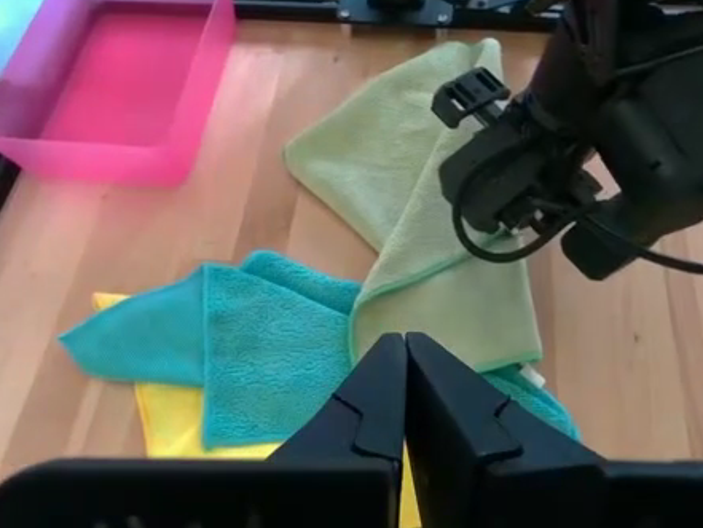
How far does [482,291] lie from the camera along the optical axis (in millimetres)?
417

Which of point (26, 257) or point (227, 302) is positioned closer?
point (227, 302)

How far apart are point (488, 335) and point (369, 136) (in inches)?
8.65

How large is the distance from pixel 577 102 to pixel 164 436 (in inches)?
14.34

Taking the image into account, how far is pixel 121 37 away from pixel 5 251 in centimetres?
28.7

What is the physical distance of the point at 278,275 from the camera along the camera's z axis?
0.439m

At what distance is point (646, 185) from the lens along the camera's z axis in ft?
0.818

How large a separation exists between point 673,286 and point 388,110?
29.8cm

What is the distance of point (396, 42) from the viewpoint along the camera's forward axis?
581 mm

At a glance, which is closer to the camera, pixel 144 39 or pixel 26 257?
pixel 26 257

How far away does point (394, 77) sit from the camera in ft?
1.678

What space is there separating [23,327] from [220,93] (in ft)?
0.988

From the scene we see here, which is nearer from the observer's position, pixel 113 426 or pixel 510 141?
pixel 510 141

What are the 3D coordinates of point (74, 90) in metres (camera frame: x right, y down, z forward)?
(-0.306, -0.192, 0.572)

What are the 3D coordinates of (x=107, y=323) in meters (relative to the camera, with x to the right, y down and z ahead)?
(-0.197, 0.048, 0.418)

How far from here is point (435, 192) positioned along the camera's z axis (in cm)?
45.3

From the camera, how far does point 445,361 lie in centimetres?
9.0

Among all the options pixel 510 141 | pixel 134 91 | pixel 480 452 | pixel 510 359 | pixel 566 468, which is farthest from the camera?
pixel 134 91

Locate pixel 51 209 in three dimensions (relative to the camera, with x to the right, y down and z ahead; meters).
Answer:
(-0.291, -0.053, 0.502)

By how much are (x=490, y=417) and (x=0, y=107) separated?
58.1 centimetres

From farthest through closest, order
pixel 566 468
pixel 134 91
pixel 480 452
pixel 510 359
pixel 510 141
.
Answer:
pixel 134 91 > pixel 510 359 > pixel 510 141 > pixel 480 452 > pixel 566 468

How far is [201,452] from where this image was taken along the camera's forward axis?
38.6 cm

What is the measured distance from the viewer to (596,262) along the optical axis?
0.319 m
